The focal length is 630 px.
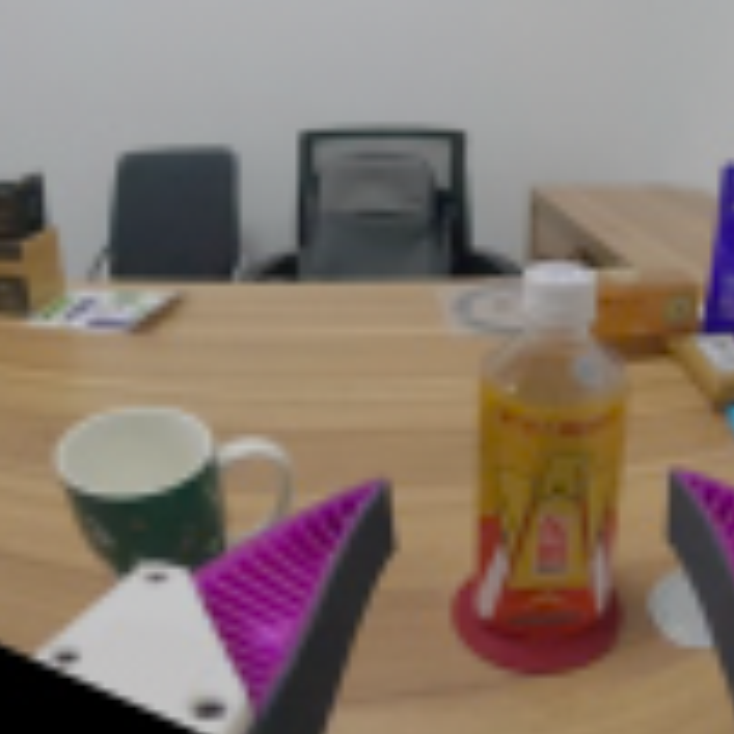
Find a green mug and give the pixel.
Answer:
(163, 490)

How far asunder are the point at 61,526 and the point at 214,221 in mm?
1314

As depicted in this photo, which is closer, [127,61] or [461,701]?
[461,701]

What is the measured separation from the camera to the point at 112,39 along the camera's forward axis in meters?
1.610

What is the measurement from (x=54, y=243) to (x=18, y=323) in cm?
12.6

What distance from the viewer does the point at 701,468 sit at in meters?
0.411

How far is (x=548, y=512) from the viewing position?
0.796 feet

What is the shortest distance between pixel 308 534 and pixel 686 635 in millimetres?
245

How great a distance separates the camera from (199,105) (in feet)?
5.571

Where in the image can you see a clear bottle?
(548, 468)

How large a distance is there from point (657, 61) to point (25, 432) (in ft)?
5.950

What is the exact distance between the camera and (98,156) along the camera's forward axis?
175.3cm

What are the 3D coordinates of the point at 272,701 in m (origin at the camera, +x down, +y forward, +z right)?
(0.048, 0.081, -0.017)

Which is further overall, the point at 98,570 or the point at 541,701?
the point at 98,570

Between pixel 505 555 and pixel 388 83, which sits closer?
pixel 505 555

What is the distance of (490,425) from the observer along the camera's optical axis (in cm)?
24.3

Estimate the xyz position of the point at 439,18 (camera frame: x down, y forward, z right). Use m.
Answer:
(-0.975, 1.595, 0.168)

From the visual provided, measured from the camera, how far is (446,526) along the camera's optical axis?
388mm

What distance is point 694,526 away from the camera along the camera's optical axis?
0.398ft
